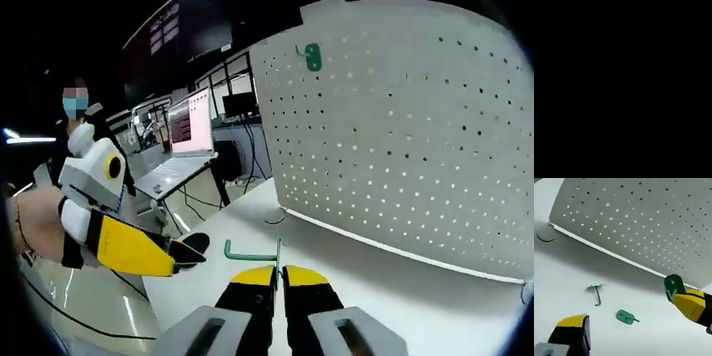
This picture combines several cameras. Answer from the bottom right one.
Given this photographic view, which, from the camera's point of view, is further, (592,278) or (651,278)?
(651,278)

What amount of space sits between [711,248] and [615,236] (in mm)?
317

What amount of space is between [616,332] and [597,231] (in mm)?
237

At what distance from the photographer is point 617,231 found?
324 mm

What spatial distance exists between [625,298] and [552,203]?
35.3cm

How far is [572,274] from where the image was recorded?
0.914ft

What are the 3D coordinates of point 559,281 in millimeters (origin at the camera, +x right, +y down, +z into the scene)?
(-130, 32, 251)

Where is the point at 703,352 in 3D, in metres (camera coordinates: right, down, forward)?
(0.260, 0.321, 0.346)

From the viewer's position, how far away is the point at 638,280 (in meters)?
0.395

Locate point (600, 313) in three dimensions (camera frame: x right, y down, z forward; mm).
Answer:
(-50, 97, 266)

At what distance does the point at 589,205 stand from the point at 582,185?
0.049 meters

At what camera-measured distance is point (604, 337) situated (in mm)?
237

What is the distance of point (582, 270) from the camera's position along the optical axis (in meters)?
0.301

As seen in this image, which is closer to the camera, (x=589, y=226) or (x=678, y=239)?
(x=589, y=226)

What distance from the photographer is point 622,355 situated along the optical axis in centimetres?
23.1

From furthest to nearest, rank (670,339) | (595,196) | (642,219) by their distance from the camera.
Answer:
(670,339) > (642,219) > (595,196)

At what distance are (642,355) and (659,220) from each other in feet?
1.041

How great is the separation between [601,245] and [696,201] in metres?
0.267

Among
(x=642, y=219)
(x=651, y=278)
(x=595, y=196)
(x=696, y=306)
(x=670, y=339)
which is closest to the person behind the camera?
(x=696, y=306)

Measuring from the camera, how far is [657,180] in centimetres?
22.2

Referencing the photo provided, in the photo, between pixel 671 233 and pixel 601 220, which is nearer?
pixel 601 220

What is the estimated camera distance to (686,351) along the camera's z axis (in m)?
0.317

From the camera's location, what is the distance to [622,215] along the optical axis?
11.35 inches
